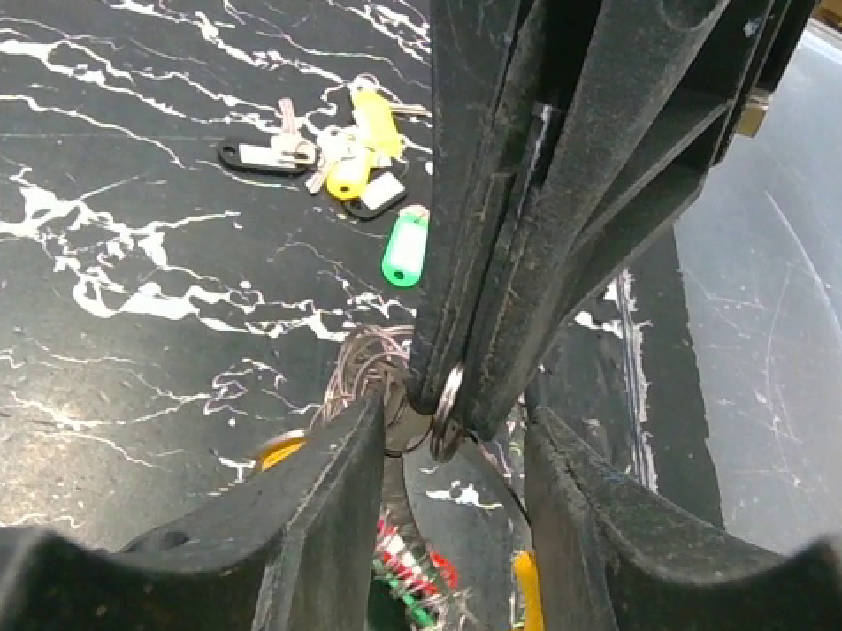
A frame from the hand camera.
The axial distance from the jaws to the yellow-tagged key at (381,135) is 28.1 centimetres.
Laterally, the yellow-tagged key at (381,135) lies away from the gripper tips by 4.6 centimetres left.
